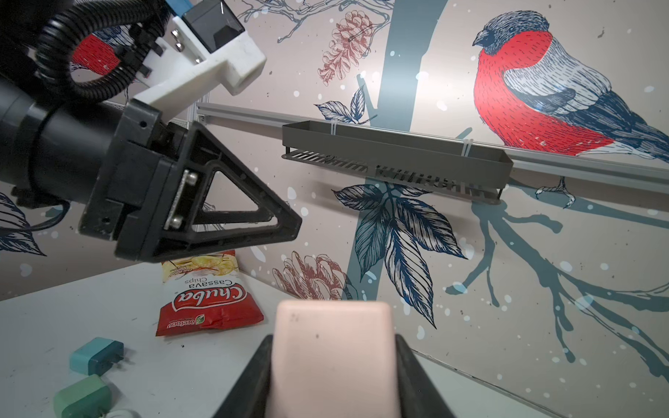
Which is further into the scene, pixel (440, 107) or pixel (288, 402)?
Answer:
Pixel (440, 107)
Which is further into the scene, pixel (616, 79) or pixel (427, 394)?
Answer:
Pixel (616, 79)
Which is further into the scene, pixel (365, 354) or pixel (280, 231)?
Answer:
Pixel (280, 231)
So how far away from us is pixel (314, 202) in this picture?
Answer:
0.66 m
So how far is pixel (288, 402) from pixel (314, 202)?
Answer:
0.59 m
